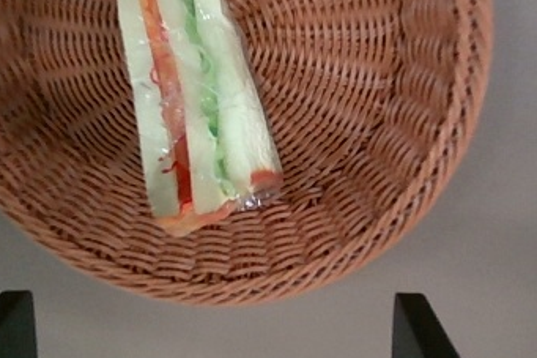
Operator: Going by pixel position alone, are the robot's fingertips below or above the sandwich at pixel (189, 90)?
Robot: below
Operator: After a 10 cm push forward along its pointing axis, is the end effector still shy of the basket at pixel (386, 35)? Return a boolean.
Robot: true
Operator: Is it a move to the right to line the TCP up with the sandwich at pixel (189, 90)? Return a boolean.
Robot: false
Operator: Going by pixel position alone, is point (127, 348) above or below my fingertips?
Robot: below
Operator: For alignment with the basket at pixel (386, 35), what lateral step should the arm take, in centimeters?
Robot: 7.9 cm right
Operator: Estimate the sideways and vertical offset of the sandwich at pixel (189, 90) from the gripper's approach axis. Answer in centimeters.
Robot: 2.0 cm left / 4.1 cm up
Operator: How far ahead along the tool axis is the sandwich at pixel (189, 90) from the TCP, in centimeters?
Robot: approximately 11.1 cm
